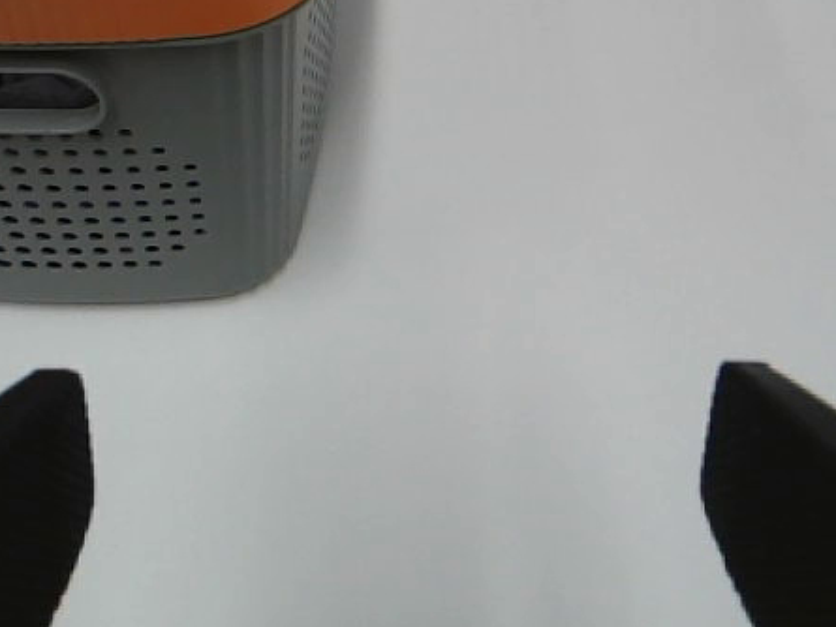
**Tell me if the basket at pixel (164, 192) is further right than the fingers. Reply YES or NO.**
NO

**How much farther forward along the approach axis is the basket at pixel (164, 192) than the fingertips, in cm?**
23.5 cm or so.

